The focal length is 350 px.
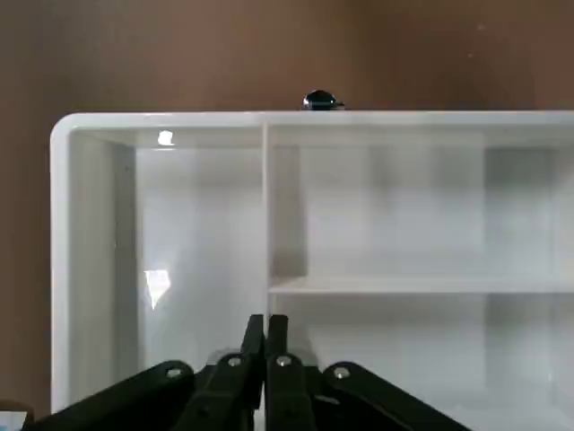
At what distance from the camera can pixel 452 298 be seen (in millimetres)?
168

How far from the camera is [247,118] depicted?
0.150 m

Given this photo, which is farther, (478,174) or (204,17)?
(204,17)

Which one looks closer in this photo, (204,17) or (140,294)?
(140,294)

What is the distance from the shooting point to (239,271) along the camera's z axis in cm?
17.1

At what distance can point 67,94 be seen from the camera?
274mm

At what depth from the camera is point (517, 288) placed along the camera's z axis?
164 millimetres

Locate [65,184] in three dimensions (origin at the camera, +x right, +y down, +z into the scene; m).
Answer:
(-0.092, -0.015, 0.142)

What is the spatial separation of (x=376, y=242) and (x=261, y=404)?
8.9cm

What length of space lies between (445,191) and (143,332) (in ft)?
0.541

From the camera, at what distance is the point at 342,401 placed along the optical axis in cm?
9.8

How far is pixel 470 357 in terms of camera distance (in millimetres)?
166

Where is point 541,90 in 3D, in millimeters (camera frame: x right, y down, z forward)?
(216, -111, 294)

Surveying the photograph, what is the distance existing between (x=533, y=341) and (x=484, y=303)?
0.097 feet

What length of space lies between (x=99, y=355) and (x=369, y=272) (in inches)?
5.22

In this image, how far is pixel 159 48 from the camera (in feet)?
0.912

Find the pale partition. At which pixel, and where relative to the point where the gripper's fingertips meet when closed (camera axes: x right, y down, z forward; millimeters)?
(387, 215), offset (57, -53, 15)

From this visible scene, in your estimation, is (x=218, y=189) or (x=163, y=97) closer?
(x=218, y=189)
